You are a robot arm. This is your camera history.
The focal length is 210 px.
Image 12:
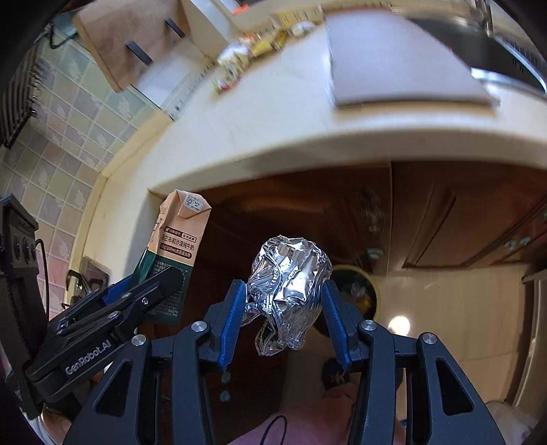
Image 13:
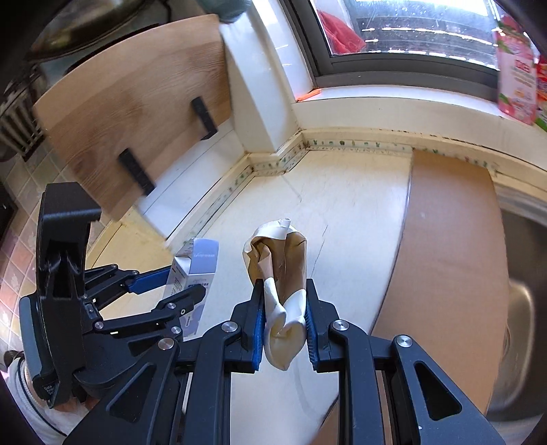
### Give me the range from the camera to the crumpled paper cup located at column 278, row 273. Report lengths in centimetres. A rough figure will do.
11 centimetres.

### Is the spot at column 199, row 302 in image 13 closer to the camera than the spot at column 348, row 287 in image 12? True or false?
True.

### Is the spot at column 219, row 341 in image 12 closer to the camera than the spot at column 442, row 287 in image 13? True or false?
True.

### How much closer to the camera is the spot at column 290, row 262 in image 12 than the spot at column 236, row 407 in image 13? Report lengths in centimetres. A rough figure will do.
3 centimetres.

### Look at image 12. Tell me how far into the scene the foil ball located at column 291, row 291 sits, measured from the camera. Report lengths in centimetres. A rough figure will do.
12 centimetres.

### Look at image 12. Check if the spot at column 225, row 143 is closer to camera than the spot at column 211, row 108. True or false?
True.

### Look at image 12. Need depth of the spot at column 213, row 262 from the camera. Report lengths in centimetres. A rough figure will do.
47 centimetres.

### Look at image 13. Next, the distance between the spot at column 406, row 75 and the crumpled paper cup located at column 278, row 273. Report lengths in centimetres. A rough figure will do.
50 centimetres.

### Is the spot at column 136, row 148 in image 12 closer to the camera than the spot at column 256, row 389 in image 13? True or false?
False.

